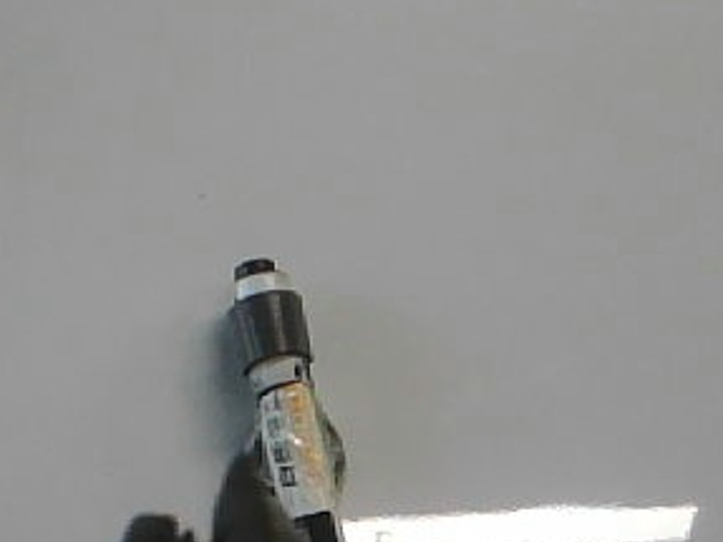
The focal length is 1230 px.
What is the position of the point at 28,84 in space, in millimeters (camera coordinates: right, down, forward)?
(-112, -63, 410)

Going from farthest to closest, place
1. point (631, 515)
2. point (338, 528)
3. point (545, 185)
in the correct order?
point (545, 185)
point (631, 515)
point (338, 528)

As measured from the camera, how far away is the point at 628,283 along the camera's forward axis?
41.1 cm

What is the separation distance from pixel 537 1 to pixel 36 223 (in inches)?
7.37

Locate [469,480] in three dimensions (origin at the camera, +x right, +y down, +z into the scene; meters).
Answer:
(0.033, 0.064, 0.385)

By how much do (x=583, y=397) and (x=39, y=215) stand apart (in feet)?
0.602

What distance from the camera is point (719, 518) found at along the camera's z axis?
39.0 centimetres

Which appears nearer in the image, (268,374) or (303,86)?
(268,374)

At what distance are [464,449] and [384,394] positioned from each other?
30 millimetres

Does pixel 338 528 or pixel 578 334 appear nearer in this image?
pixel 338 528

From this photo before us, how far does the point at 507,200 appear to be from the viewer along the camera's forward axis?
41.6 centimetres

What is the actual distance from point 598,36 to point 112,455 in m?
0.217

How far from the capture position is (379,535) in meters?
0.377

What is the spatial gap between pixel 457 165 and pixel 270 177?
0.203 ft

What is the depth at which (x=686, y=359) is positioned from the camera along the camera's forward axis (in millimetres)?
405

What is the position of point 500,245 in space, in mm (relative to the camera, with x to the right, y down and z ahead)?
(45, -8, 411)

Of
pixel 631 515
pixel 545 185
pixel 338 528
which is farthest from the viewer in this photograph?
pixel 545 185

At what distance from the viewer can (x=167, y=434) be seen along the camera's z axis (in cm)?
37.9

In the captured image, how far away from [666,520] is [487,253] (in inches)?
3.89

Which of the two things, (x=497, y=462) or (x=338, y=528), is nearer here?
(x=338, y=528)

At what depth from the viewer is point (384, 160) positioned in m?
0.416

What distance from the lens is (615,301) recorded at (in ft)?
1.340

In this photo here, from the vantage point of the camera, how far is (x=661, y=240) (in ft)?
1.367
